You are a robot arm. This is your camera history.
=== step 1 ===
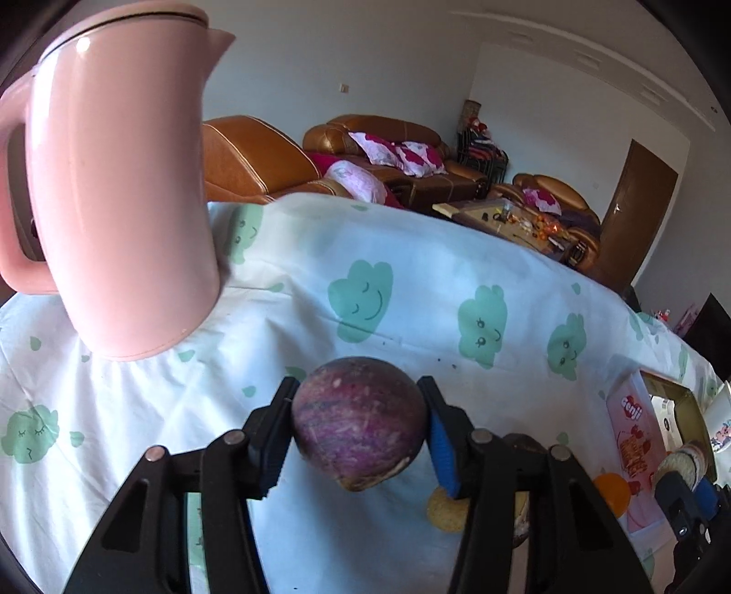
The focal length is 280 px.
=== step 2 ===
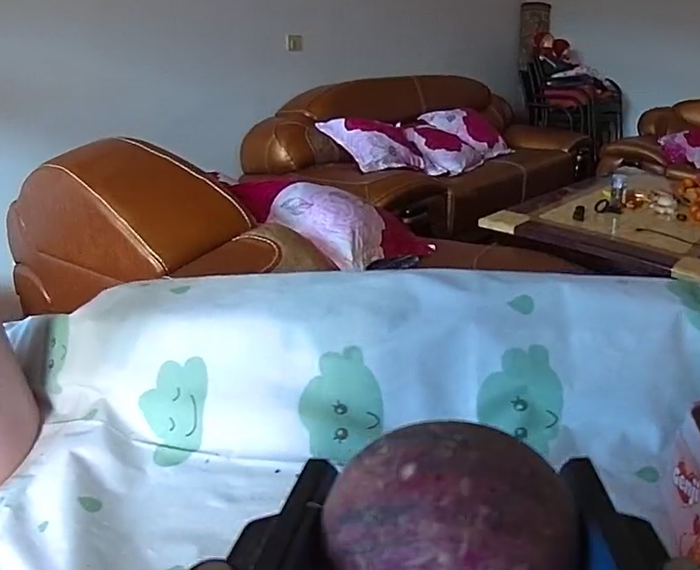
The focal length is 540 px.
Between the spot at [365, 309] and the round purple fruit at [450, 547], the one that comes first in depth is the round purple fruit at [450, 547].
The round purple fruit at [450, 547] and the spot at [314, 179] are 220 centimetres apart.
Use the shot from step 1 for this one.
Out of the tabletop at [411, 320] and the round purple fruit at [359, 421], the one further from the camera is the tabletop.
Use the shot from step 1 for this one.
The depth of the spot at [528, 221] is 169 centimetres.
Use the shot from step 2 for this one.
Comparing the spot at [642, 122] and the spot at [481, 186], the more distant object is the spot at [642, 122].
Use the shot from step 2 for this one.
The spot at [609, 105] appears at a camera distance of 363 centimetres.
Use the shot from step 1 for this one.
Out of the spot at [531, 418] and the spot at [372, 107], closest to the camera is the spot at [531, 418].
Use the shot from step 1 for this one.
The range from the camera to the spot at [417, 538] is 10 centimetres.
